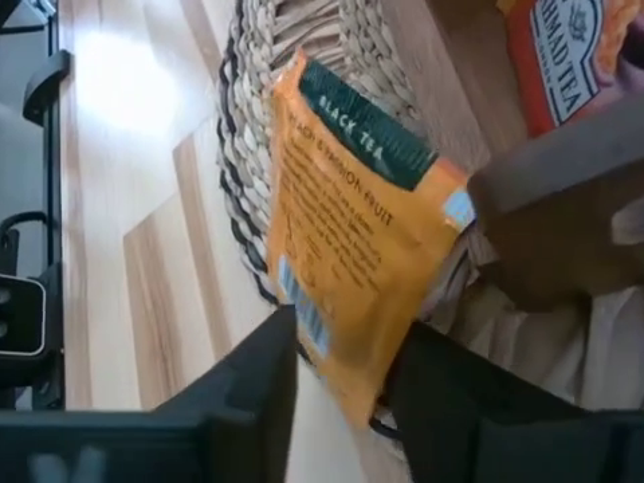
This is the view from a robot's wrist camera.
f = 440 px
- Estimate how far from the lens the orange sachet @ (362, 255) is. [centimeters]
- 8.4 centimeters.
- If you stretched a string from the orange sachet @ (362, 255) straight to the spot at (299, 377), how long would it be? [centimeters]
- roughly 6.8 centimeters
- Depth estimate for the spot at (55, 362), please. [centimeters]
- The depth is 21.0 centimeters.
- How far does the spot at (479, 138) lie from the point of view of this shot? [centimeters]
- Approximately 7.8 centimeters.
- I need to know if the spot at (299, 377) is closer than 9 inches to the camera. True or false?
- True.
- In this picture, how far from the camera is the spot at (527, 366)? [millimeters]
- Estimated at 104 millimeters.
